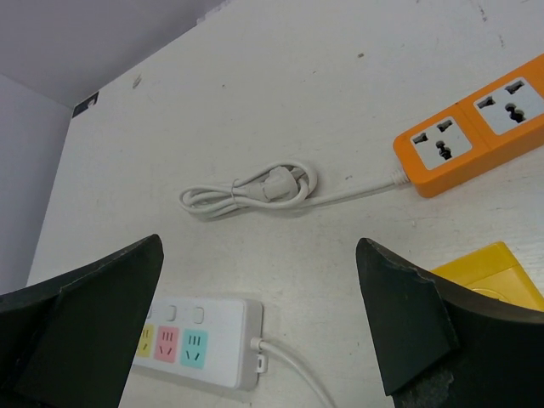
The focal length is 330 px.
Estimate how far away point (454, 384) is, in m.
0.072
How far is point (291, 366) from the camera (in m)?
0.296
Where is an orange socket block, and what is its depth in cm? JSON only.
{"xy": [495, 125], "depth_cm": 22.9}
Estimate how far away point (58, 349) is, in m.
0.079
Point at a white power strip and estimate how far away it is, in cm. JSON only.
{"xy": [195, 337], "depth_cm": 32.8}
